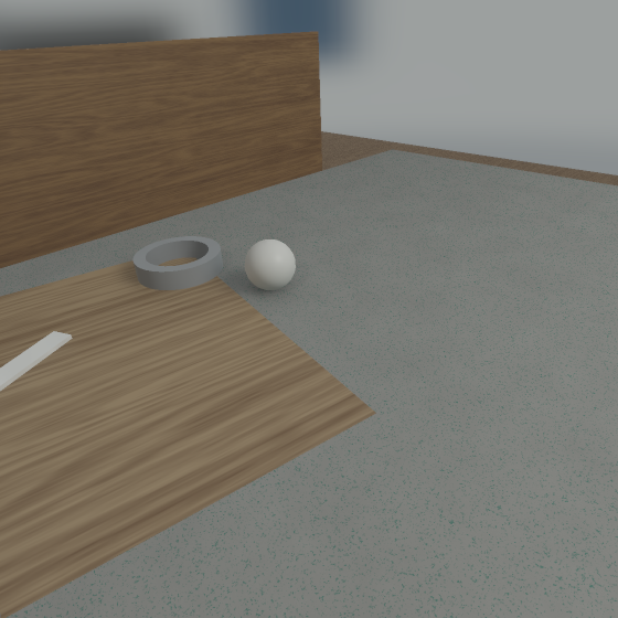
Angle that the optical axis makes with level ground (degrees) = 31
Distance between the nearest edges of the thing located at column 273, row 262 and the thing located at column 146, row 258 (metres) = 0.050
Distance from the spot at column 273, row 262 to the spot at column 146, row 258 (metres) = 0.178
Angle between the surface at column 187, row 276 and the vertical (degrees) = 0
